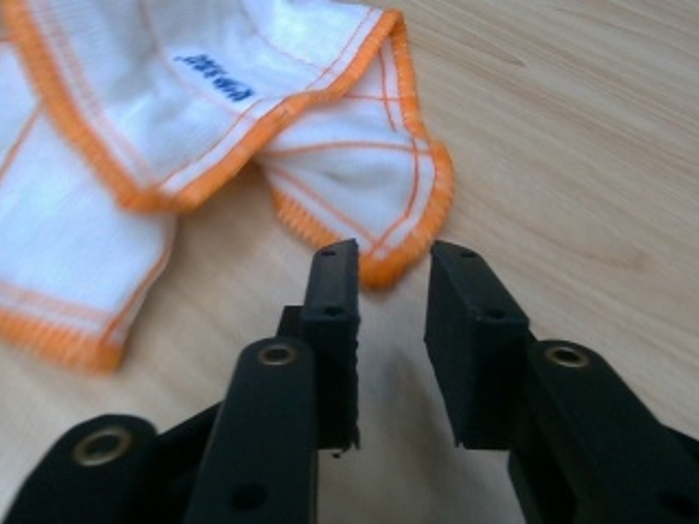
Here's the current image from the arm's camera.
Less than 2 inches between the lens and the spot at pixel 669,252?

no

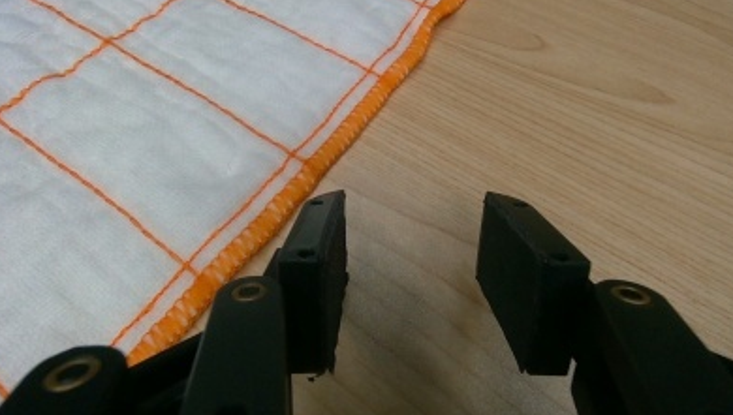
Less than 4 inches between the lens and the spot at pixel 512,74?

no

